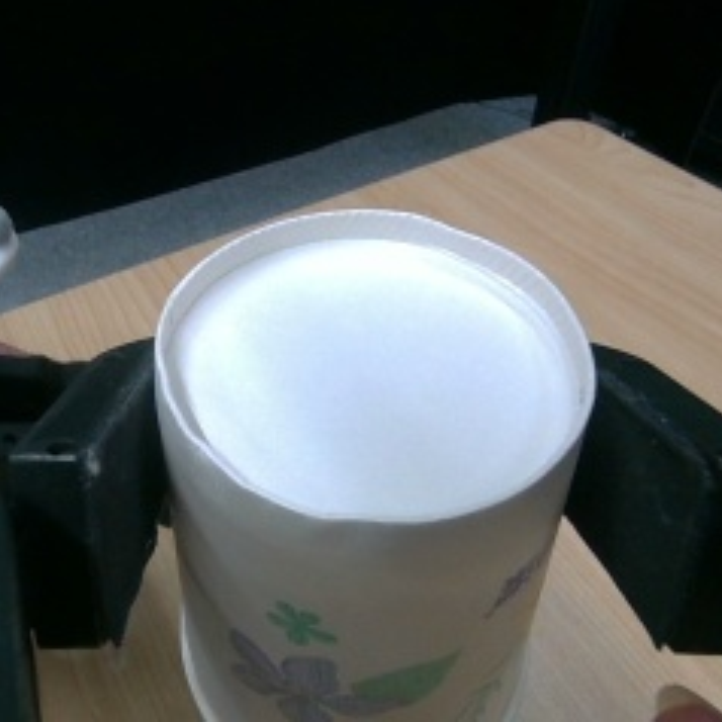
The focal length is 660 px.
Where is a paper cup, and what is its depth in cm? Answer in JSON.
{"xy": [374, 356], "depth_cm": 8.5}
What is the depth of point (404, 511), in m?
0.069
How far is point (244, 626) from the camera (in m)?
0.082
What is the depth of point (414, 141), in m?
1.423
